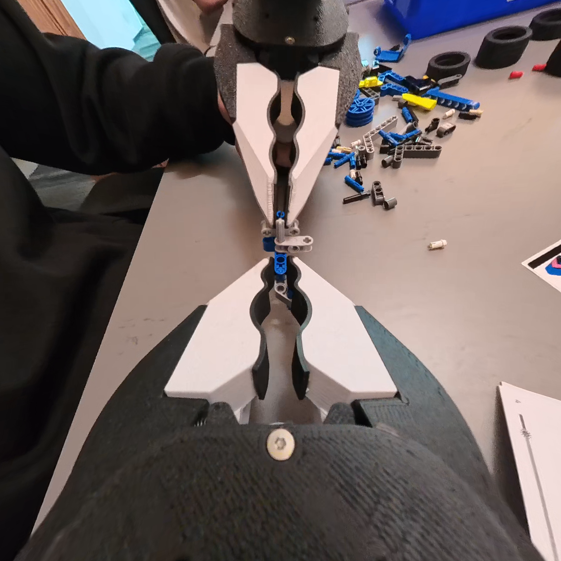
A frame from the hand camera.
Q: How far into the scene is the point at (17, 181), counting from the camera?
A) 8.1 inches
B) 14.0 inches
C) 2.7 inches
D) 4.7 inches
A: A
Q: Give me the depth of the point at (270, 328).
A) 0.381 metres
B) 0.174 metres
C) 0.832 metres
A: B
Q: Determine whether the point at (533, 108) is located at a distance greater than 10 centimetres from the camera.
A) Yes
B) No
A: A
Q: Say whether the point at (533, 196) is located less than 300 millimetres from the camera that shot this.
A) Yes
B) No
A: A
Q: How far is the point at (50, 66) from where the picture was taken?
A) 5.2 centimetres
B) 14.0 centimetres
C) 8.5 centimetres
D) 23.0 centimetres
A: D
